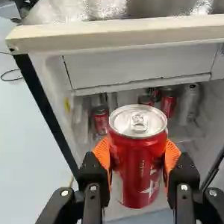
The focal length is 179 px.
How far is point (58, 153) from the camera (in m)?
1.024
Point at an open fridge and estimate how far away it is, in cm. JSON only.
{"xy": [149, 32], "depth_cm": 25.6}
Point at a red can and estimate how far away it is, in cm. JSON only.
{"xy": [138, 169], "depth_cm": 17.5}
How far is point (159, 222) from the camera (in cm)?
78.0
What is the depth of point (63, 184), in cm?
89.4
